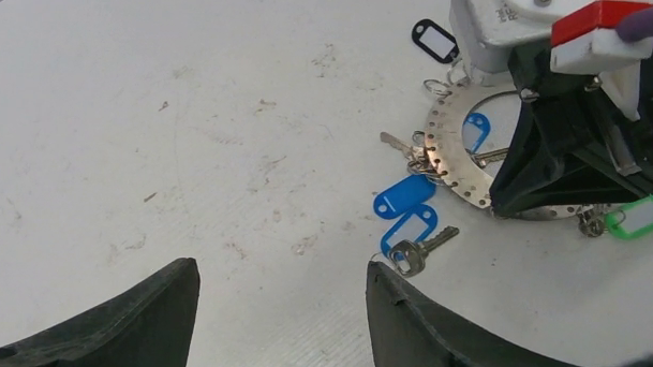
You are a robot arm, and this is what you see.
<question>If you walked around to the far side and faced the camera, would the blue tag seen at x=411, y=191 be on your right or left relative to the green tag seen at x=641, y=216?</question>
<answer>right</answer>
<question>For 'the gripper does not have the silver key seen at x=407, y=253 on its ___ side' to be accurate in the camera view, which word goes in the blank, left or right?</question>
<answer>left</answer>
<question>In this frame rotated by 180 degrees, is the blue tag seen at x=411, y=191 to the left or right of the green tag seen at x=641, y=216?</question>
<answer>right</answer>
